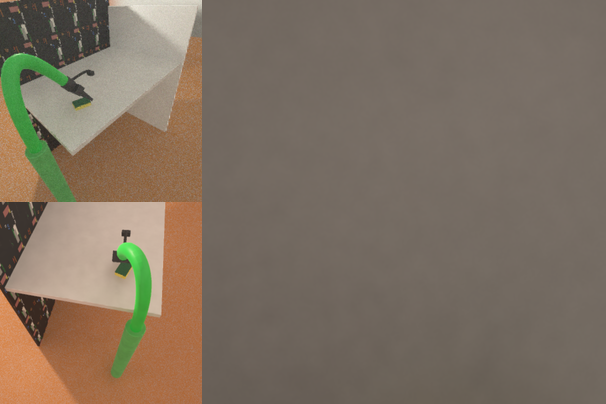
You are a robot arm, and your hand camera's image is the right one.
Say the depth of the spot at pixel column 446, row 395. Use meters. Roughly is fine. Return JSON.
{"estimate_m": 0.14}

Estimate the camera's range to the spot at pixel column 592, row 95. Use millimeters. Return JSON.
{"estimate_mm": 139}

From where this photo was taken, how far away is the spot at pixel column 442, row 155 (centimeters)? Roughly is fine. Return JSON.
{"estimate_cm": 14}

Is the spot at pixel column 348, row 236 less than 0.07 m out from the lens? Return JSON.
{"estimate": false}

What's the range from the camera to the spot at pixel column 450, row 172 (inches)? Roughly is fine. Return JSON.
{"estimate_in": 5}

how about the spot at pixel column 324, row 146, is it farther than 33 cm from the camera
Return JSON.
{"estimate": false}

